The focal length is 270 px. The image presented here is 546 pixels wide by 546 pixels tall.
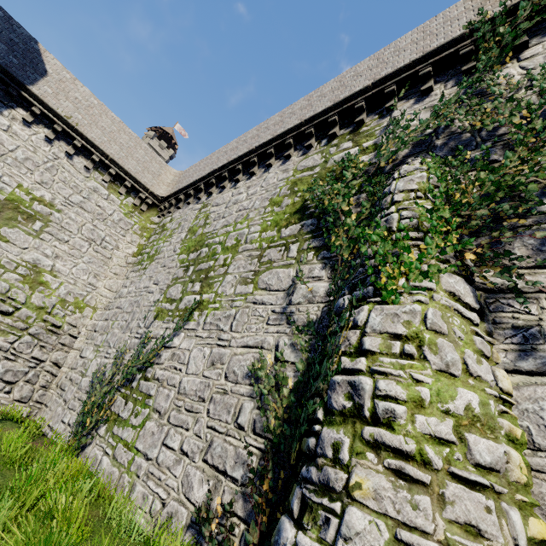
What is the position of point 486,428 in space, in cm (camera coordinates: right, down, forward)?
(239, 174, 306)

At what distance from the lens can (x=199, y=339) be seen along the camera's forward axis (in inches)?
316

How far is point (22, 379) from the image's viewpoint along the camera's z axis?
464 inches

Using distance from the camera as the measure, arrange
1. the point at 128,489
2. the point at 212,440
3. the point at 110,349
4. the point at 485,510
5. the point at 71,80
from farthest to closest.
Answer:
the point at 71,80 > the point at 110,349 > the point at 128,489 > the point at 212,440 > the point at 485,510

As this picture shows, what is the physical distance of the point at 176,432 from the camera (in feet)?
21.6

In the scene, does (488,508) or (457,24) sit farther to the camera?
(457,24)

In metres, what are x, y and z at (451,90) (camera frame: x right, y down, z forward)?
(4.84, -4.93, 7.39)

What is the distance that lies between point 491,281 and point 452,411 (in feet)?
6.75

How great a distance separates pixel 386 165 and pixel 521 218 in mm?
3172

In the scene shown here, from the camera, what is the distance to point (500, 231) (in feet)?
13.7

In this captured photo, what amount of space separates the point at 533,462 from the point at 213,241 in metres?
10.2

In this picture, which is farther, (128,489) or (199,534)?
(128,489)

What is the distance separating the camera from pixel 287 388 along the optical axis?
5293 millimetres

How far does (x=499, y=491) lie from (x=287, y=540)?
234cm

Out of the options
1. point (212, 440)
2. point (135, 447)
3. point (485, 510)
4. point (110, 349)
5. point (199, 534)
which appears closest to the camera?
point (485, 510)

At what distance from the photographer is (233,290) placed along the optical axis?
837 centimetres

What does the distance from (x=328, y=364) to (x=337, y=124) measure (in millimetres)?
9173

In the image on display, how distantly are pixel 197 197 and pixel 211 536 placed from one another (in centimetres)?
1362

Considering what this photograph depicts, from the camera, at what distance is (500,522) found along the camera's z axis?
8.63 ft

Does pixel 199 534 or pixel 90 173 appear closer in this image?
pixel 199 534

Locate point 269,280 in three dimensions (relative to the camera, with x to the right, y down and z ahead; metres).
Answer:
(-0.11, 0.20, 7.61)

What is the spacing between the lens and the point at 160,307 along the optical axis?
1065 cm

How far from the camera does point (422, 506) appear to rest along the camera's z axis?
2.67m
